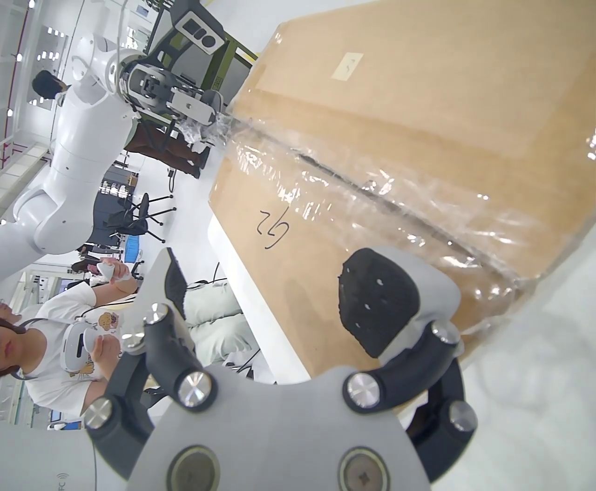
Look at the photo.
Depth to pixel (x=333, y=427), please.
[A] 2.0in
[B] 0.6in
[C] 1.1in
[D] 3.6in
A

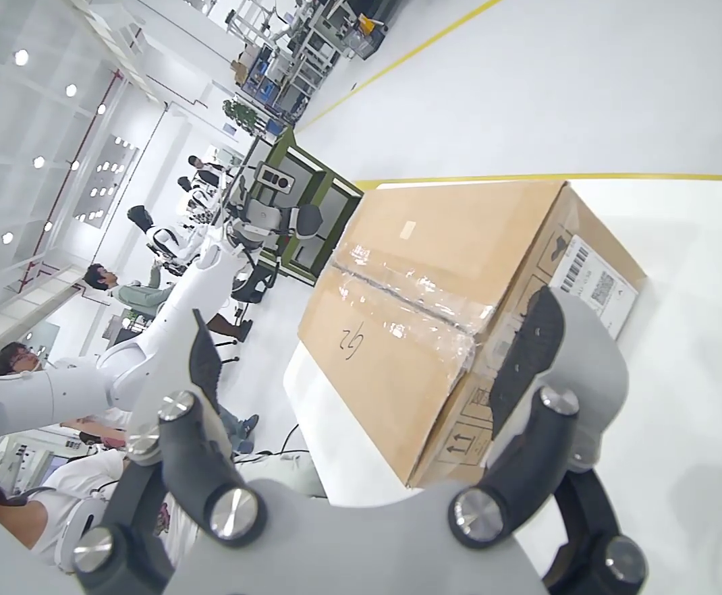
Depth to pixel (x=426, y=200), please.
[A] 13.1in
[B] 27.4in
A

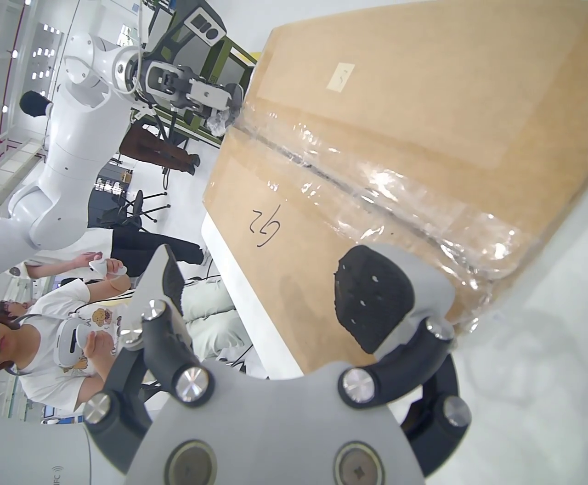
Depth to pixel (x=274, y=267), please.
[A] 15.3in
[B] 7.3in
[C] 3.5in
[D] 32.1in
B

